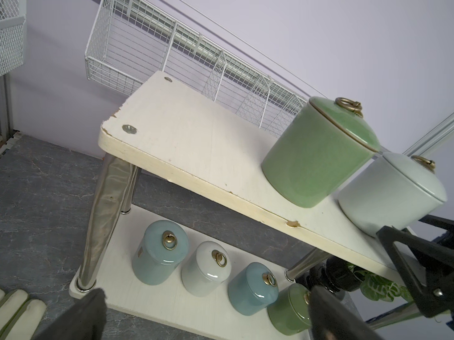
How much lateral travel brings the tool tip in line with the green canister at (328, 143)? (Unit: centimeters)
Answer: Right: 11.2 cm
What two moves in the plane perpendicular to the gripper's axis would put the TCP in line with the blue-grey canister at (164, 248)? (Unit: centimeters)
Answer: Left: 6.3 cm; down: 15.5 cm
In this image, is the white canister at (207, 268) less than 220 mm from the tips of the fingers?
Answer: Nope
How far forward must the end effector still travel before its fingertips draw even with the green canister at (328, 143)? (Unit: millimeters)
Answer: 118 mm
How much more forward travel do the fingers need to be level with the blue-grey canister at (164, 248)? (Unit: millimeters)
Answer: 195 mm
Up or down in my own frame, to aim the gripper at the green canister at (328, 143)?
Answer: Up
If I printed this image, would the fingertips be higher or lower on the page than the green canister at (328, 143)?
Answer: Lower
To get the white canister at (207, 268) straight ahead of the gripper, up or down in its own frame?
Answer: Down
